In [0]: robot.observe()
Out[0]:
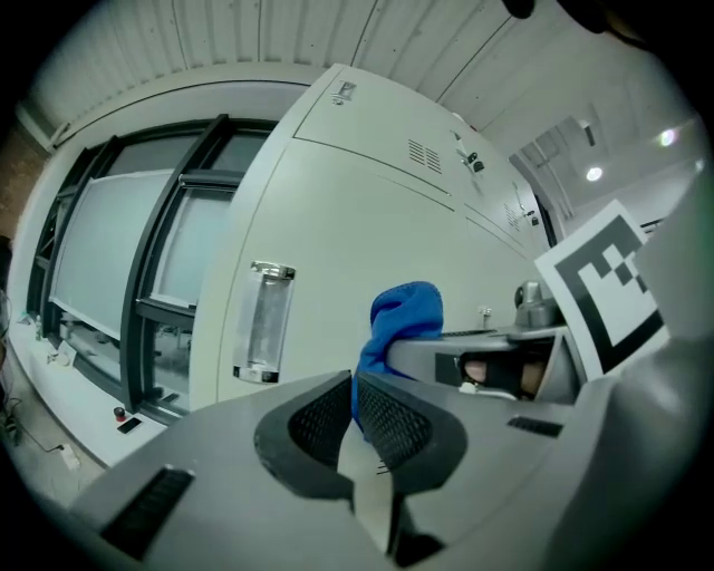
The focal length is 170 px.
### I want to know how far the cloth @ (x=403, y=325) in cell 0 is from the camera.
Depth: 120 mm.

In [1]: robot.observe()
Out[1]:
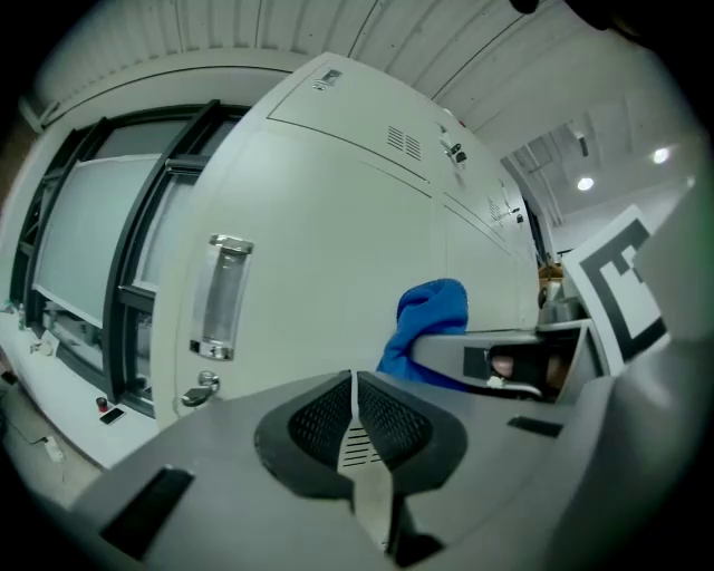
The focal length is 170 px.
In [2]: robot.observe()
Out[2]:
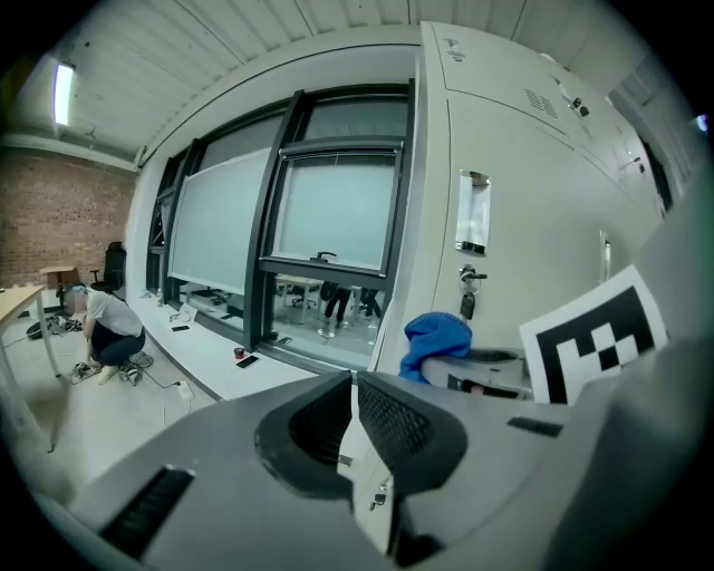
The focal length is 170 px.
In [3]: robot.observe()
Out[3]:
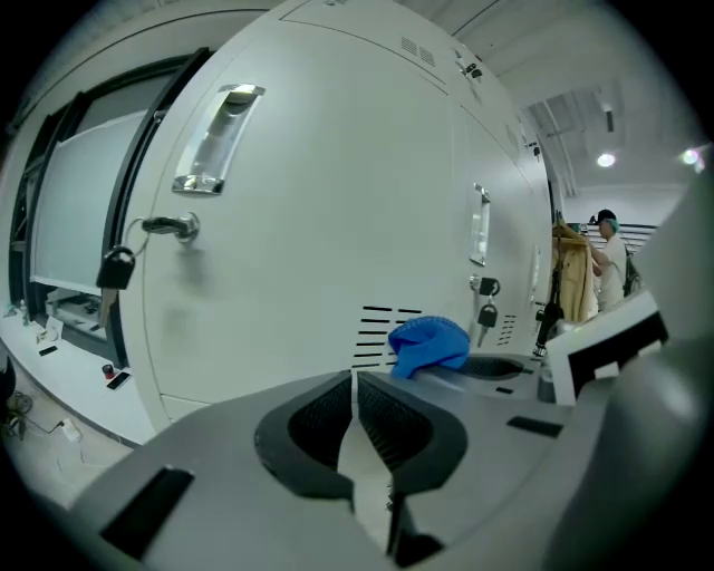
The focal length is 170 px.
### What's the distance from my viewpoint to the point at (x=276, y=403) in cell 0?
63 mm from the camera.

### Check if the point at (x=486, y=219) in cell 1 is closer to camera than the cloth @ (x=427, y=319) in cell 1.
no

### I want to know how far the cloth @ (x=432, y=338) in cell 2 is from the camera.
The depth is 144 mm.

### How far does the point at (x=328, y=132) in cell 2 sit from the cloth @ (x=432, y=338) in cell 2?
They're about 1625 mm apart.

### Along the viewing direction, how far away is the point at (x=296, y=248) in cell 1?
Depth: 150 mm.

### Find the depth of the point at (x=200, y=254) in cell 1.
The point at (x=200, y=254) in cell 1 sits about 116 mm away.

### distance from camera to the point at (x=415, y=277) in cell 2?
Close to 187 mm.

